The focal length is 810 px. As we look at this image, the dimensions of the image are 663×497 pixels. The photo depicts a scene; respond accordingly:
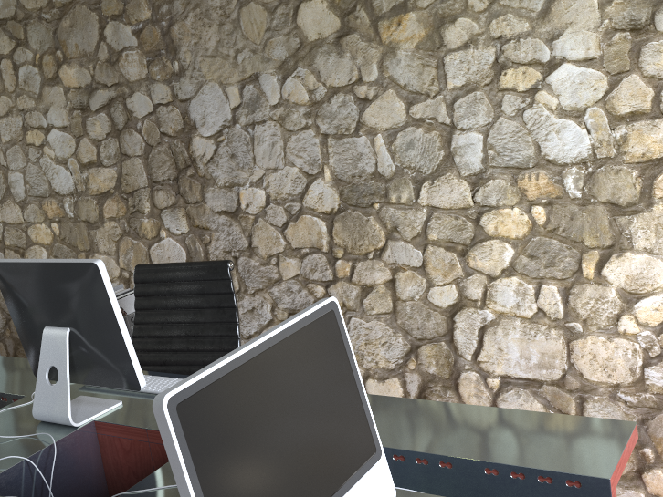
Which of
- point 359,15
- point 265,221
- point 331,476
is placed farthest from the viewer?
point 265,221

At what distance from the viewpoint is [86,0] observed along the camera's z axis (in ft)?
11.8

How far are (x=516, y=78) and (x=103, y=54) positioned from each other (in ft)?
6.35

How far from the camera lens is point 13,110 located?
160 inches

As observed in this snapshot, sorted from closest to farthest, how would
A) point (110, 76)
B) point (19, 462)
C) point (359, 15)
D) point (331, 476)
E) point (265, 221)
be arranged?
point (331, 476)
point (19, 462)
point (359, 15)
point (265, 221)
point (110, 76)

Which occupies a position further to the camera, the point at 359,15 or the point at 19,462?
the point at 359,15

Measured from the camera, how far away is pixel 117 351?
2364 millimetres

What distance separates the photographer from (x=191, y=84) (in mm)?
3395

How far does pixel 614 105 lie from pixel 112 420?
181cm

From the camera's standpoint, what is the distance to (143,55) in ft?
11.5

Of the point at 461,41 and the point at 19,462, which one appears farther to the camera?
the point at 461,41

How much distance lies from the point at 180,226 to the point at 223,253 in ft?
0.83

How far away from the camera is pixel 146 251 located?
12.5 feet

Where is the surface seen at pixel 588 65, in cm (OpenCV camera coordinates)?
(82, -58, 253)

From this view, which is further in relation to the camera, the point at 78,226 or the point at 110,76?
the point at 78,226

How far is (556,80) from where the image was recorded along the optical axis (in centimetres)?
259

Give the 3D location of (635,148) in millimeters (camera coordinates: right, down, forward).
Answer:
(959, -317, 2524)

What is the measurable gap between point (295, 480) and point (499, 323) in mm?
1687

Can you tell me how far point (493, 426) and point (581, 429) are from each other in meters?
0.21

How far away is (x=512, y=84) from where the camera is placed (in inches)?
105

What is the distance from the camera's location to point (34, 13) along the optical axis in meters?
3.81

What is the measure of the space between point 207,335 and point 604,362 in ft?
4.57

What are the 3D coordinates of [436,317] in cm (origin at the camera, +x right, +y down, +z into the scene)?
(40, 26, 307)
